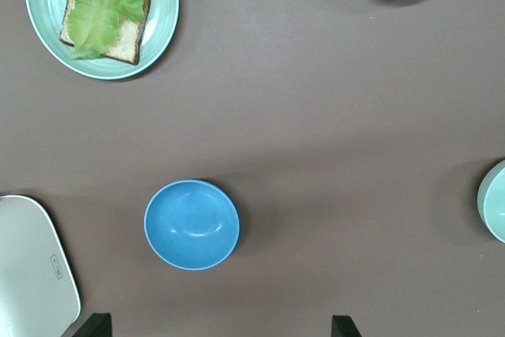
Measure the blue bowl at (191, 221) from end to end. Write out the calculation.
Real size ~ 13.7 cm
Edge pixels: (144, 224), (239, 224)
Size in the image = 239 - 144 = 95 px
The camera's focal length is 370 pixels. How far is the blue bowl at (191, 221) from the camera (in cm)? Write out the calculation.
Depth = focal length * real size / size in the image = 370 * 13.7 / 95 = 53.4 cm
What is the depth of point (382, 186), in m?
0.56
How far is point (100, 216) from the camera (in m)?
0.58
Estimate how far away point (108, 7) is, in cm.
47.5
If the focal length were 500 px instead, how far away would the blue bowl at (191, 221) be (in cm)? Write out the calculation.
Depth = focal length * real size / size in the image = 500 * 13.7 / 95 = 72.1 cm
